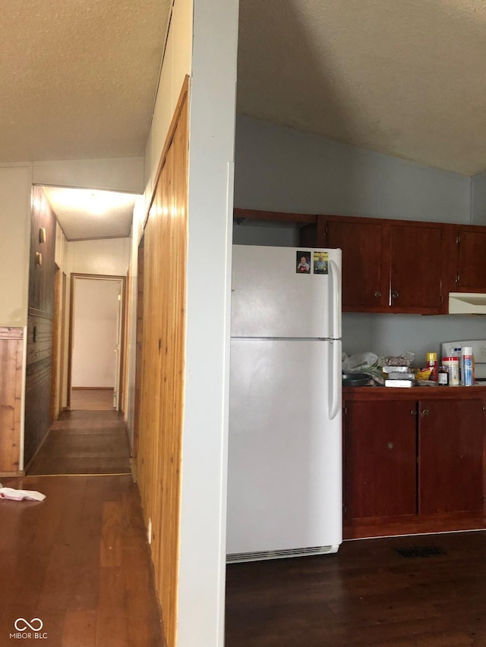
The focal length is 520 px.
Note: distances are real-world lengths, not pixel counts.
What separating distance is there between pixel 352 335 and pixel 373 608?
1.91 metres

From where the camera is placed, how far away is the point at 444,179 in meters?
4.04

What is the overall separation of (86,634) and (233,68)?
216 centimetres

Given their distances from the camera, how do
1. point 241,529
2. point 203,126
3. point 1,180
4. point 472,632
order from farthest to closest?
point 1,180 → point 241,529 → point 472,632 → point 203,126

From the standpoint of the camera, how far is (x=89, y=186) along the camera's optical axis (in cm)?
427

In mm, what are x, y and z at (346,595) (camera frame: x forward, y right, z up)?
(2398, 476, -1248)

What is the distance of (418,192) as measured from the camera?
3990 millimetres

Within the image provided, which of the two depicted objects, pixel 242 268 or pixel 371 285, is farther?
pixel 371 285

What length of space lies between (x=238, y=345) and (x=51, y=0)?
69.7 inches

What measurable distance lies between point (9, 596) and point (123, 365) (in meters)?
5.11

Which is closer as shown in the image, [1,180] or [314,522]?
[314,522]

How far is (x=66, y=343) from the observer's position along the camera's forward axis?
738cm

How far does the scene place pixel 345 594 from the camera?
2.41 meters

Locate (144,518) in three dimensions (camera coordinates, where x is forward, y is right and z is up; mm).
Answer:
(3102, -584, -1158)

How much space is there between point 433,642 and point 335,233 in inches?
91.8

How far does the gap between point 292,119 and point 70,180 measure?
73.6 inches

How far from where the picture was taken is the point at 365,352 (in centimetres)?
374

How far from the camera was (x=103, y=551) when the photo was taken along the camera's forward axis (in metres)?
2.74

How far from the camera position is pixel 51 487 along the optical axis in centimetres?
381

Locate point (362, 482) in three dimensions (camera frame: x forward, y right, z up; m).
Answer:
(3.07, 0.70, -0.93)

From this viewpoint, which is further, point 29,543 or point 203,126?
point 29,543

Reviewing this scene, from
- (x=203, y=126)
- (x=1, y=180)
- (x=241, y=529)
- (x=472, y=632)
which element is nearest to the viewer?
(x=203, y=126)

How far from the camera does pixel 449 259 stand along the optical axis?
363cm
